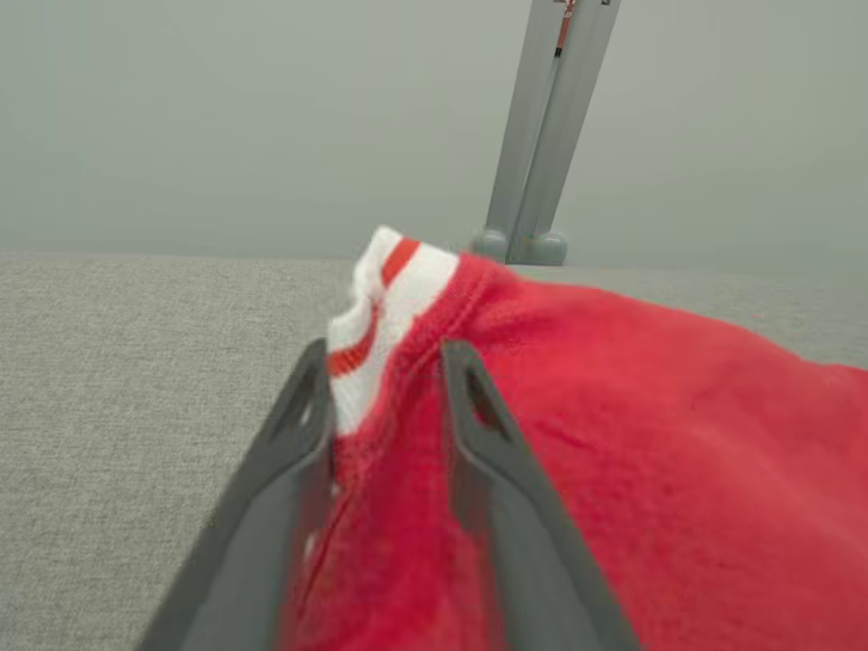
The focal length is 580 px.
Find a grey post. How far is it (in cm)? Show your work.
Location: (551, 97)
Endpoints: (516, 76), (592, 93)
Size in the image = sqrt((592 - 516)**2 + (93 - 76)**2) = 78 px
True size ~ 7.5 cm
Depth = focal length * true size / size in the image = 580 * 7.5 / 78 = 55.8 cm
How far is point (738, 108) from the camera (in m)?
0.553
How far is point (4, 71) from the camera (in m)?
0.505
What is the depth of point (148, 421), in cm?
20.7
